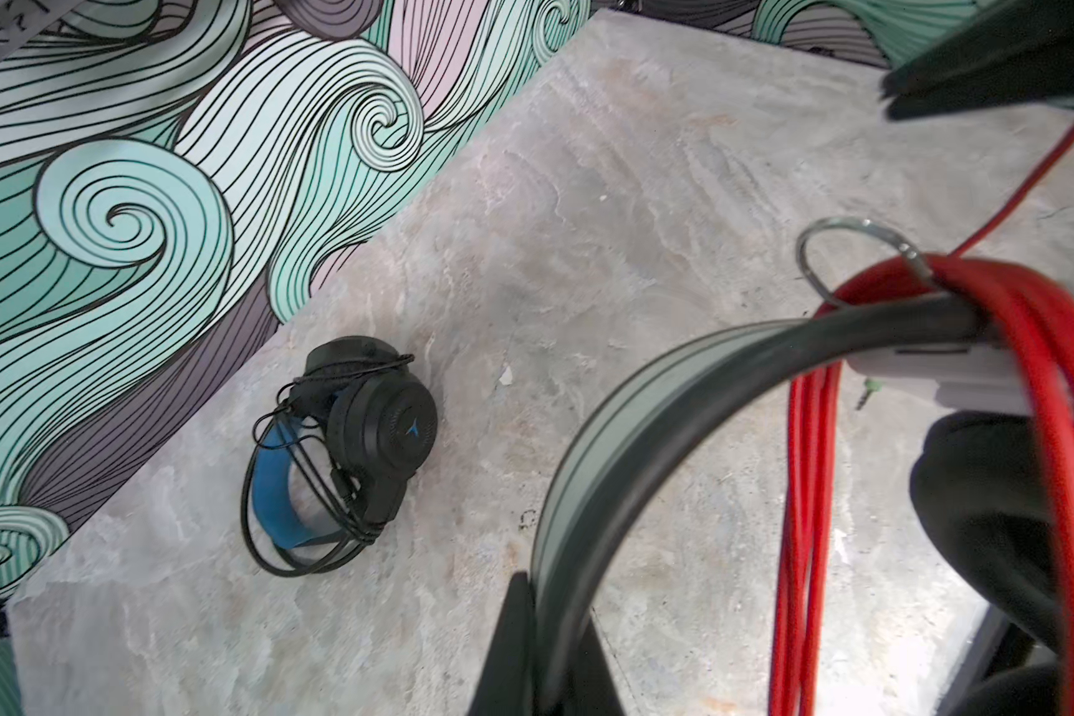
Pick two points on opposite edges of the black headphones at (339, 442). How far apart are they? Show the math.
Physical size ≈ 25.0 cm
Endpoints: (270, 572), (391, 347)
Apparent size = √((391 − 270)² + (572 − 347)²) = 255 px
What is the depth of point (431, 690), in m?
0.348
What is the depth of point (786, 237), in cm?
44.3
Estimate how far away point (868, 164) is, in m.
0.457
